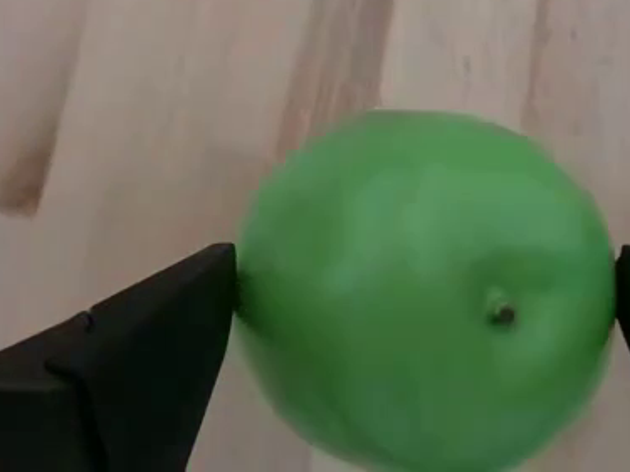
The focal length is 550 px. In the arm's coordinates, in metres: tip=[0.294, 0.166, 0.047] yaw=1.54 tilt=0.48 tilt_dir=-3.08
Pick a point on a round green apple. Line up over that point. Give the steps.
Round green apple: pixel (427, 252)
Spot straight below the gripper: (423, 265)
Error right in the image ≈ 0.000 m
Error up in the image ≈ 0.003 m
Image right, in the arm's axes = (cos(yaw), sin(yaw)) = (cos(1.54), sin(1.54)) = (0.031, 1.000)
Image up, in the arm's axes = (-sin(yaw), cos(yaw)) = (-1.000, 0.031)
Move = error right × image right + error up × image up = 0.000 × (0.031, 1.000) + 0.003 × (-1.000, 0.031) = (-0.003, 0.000) m
New position = tip + move = (0.294, 0.166) + (-0.003, 0.000) = (0.291, 0.166) m
Length of the move = √((-0.003)² + 0.000²) = 0.003 m
Lined up before moving (within 0.02 m)? 0.003 < 0.02, so yes
